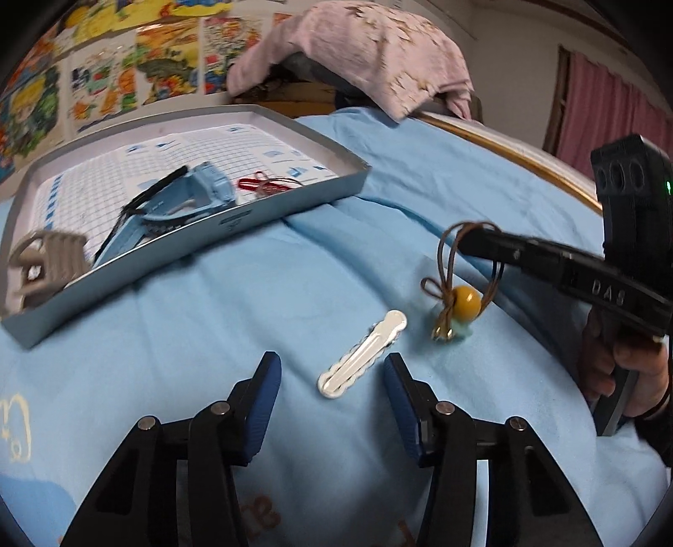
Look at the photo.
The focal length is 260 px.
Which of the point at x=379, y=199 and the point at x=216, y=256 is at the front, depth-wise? the point at x=216, y=256
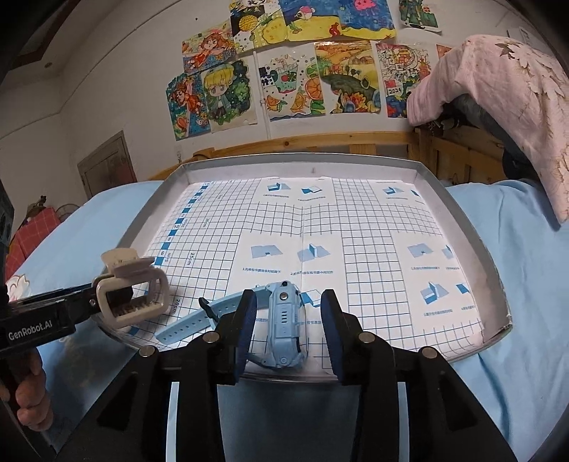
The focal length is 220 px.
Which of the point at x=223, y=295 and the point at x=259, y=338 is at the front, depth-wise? the point at x=259, y=338
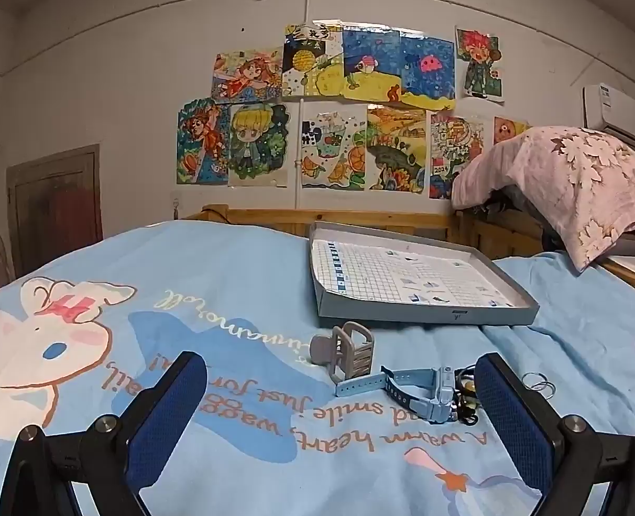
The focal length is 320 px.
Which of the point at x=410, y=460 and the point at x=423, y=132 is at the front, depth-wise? the point at x=410, y=460
